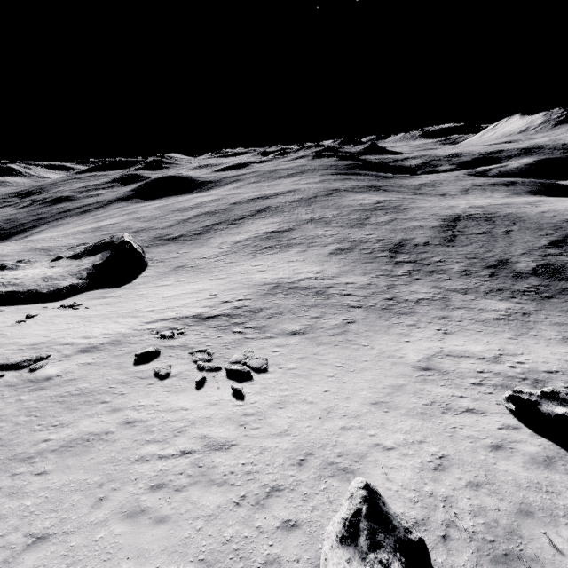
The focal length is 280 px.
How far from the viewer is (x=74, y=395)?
12.6m

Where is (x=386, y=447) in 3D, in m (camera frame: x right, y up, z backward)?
(3.62, -5.78, -10.03)

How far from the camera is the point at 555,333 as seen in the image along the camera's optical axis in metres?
20.8

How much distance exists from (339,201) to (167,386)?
65509 mm

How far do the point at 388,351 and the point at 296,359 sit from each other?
574 cm

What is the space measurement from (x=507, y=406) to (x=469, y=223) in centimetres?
4179

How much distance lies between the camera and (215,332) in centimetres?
1972

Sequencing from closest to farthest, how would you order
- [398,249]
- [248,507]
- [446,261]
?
[248,507]
[446,261]
[398,249]

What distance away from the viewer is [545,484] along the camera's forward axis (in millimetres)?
8969

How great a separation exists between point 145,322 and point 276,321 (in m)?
10.0

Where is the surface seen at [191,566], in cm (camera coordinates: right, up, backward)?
(-211, -643, -646)

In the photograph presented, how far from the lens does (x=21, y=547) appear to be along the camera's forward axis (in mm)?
6824

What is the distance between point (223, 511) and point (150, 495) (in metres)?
2.20

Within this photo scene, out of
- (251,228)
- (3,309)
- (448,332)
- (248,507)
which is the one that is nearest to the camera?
(248,507)

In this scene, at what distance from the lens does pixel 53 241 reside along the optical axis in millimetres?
67438

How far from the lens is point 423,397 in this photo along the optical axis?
13102 mm

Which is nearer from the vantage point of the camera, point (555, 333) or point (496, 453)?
point (496, 453)

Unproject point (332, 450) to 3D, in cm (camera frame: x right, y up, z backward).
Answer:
(167, -574, -980)

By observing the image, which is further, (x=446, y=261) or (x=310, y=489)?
(x=446, y=261)

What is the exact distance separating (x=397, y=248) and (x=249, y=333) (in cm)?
2785

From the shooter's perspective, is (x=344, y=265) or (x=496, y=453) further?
(x=344, y=265)

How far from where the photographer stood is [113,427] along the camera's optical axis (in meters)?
10.6

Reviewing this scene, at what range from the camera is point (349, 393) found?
13164 mm
